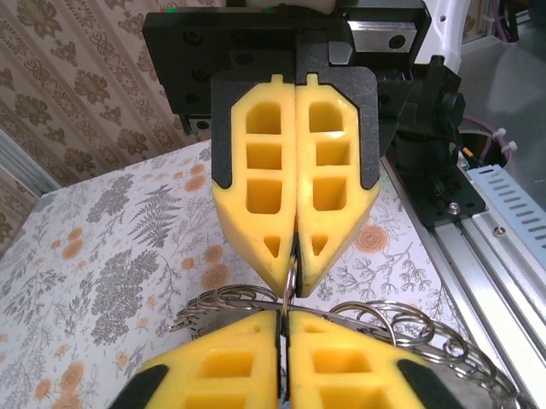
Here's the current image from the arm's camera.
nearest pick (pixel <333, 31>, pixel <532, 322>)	pixel <333, 31>
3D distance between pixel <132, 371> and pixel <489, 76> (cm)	67.7
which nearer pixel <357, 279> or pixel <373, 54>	pixel <373, 54>
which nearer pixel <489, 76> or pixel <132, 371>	pixel <132, 371>
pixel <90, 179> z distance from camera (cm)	72.7
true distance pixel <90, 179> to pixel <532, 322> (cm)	78.6
